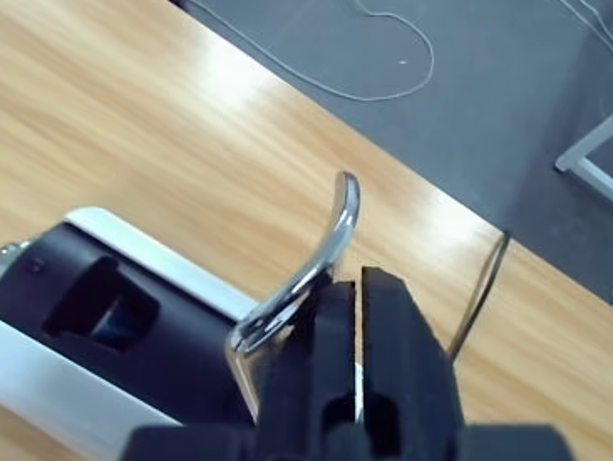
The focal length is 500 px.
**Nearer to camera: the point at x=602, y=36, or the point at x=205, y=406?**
the point at x=205, y=406

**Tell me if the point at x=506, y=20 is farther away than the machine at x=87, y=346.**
yes

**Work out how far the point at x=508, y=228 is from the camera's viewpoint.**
1.614 metres

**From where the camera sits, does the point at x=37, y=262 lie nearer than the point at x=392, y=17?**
yes

